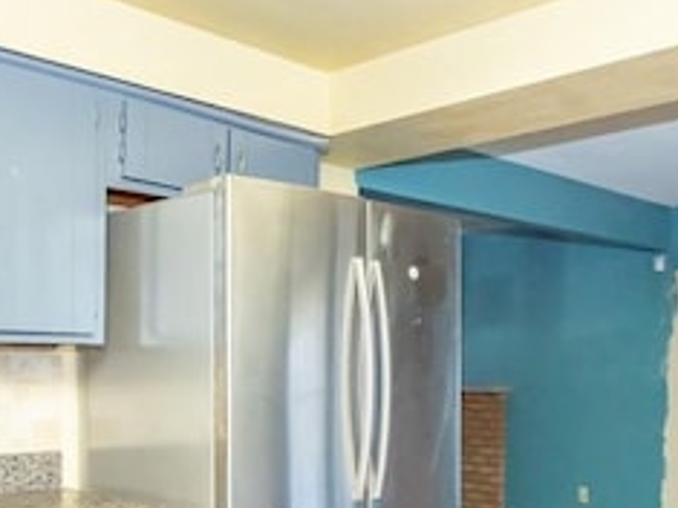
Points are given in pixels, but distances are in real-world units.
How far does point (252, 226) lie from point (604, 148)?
2230mm

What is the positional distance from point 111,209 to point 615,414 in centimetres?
393

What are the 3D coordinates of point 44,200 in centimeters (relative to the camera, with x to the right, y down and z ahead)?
(-79, -13, 276)

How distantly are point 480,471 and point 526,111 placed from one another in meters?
4.32

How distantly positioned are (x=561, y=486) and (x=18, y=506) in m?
4.29

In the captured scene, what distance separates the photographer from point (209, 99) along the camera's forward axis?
310cm

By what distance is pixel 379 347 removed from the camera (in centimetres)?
269

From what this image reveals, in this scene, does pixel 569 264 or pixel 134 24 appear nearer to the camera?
pixel 134 24

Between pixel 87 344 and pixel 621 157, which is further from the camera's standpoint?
pixel 621 157

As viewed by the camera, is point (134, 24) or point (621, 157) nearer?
point (134, 24)

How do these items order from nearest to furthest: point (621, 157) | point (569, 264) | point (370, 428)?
point (370, 428) < point (621, 157) < point (569, 264)

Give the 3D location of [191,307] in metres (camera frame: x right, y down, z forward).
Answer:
(-0.38, 0.16, 2.54)

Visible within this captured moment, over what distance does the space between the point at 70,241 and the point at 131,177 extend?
274 millimetres

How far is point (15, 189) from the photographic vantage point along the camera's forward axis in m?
2.72

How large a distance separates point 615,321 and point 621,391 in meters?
0.49

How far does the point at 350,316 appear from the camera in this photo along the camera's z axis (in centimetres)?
265

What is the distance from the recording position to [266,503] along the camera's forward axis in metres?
2.42

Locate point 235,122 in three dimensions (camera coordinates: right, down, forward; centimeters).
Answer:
(-31, -42, 317)

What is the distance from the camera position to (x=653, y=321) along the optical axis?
5543 millimetres

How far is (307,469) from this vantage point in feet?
8.20

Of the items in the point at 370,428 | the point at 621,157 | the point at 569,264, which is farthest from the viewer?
the point at 569,264

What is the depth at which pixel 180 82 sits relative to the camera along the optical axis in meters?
3.04

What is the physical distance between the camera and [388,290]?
274cm
